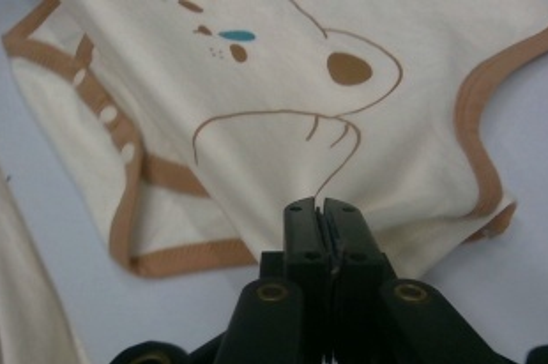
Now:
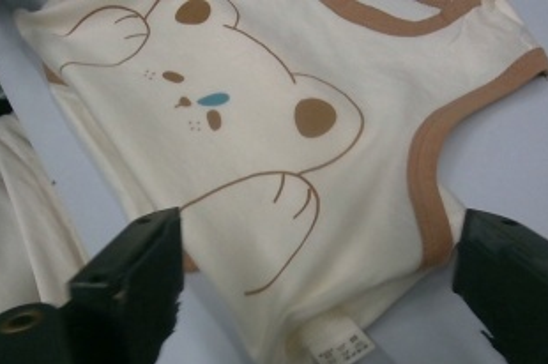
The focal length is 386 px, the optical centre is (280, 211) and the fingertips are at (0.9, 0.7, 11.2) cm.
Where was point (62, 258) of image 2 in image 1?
[23, 262]
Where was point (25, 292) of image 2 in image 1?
out of view
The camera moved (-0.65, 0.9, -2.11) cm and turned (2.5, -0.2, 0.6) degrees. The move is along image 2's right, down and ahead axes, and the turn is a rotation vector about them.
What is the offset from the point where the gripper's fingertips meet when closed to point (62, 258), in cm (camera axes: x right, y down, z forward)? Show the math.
Match in image 1: (23, 262)
Lens distortion: small
Corrected for the turn = (23, 262) rotated by (-2.5, 0.2, -0.6) degrees = (24, 282)
Disparity in x = 24 - 62 = -38 px
Pixels from centre = 24 - 280 = -256 px
Depth = (focal length × move right - pixels from centre × move ahead) / disparity = (386 × (-0.65) - (-256) × (-2.11)) / (-38) = (-250.9 - 540.16) / (-38) = -791.06 / (-38) = 20.8 cm
Right of the camera = (x - centre x) × depth / focal length = (62 - 280) × 20.8 / 386 = -11.7 cm
Down from the camera = (y - centre y) × depth / focal length = (258 - 211) × 20.8 / 386 = 2.5 cm
From the fingertips = (right, down, depth) - fingertips = (-11.7, 2.5, 20.8) - (0.9, 0.7, 11.2) = (-12.6, 1.8, 9.6) cm
Is that point where the fingertips would close? no
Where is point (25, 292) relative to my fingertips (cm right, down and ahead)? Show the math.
Match in image 1: out of view, so can't triangulate
Estimated depth ≈ 18.8 cm
Right of the camera ≈ -12.6 cm
Down from the camera ≈ 4.0 cm
From the fingertips = (right, down, depth) - fingertips = (-12.6, 4.0, 18.8) - (0.9, 0.7, 11.2) = (-13.5, 3.3, 7.6) cm
Is that point where the fingertips would close? no
